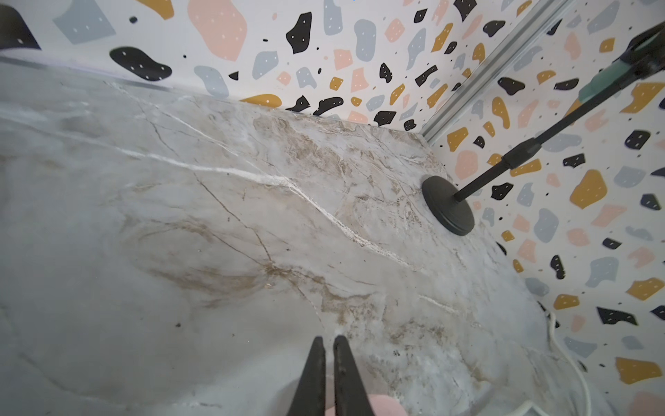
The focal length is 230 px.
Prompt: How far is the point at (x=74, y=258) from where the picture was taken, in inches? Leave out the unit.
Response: 5.6

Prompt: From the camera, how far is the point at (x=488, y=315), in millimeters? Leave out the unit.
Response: 324

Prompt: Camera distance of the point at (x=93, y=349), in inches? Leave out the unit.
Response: 5.0

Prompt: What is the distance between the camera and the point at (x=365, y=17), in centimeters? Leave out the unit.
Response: 30.8

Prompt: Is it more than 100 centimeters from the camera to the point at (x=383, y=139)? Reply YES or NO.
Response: NO

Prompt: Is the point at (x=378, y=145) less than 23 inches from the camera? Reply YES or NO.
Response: YES

